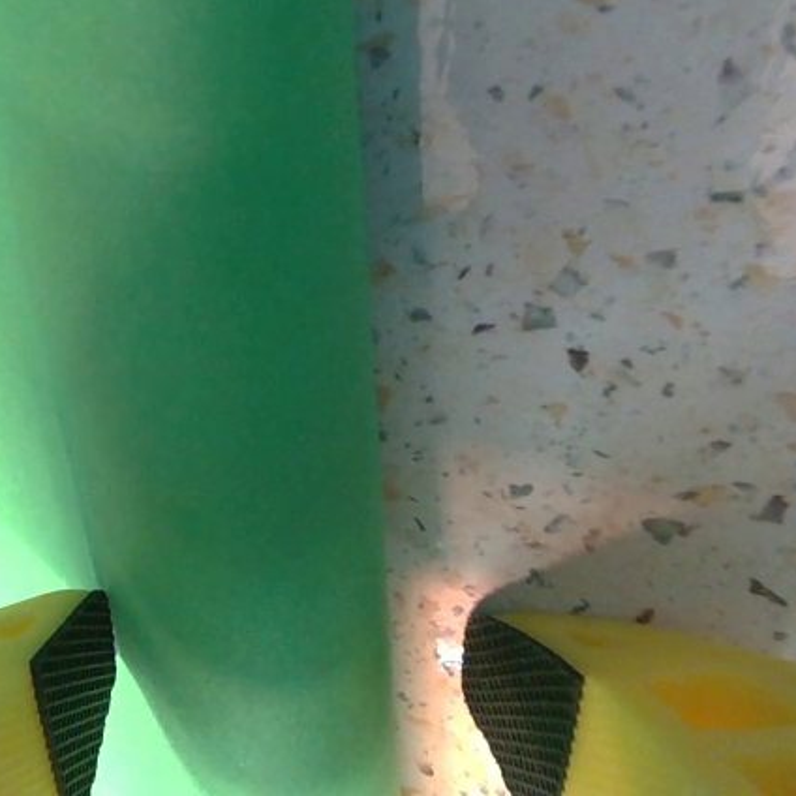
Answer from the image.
<question>how much further does the gripper need to advance to be level with the green sheet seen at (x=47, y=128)
Use meters.</question>
<answer>0.009</answer>
<question>how much do we translate the arm in the plane at right angles to the fingers to target the green sheet
Use meters. Count right and up as positive.</question>
<answer>-0.027, 0.060</answer>
